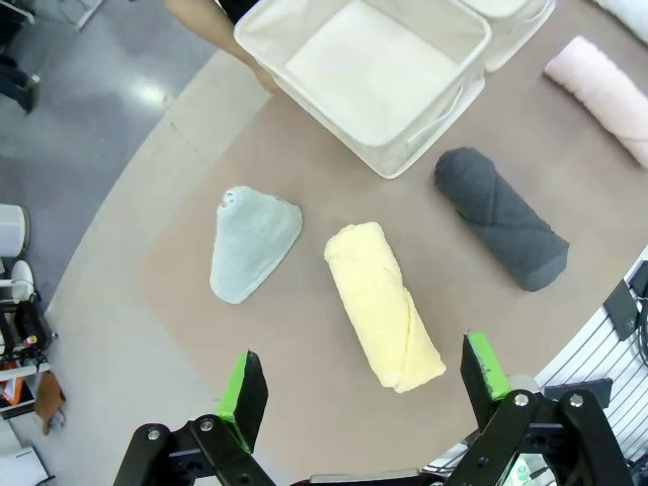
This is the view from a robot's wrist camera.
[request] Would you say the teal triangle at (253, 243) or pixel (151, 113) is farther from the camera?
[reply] pixel (151, 113)
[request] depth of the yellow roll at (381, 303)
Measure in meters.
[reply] 0.448
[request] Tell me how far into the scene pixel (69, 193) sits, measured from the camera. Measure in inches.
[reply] 77.7
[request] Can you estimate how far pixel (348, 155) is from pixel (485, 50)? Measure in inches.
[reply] 9.8
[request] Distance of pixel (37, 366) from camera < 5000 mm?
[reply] yes
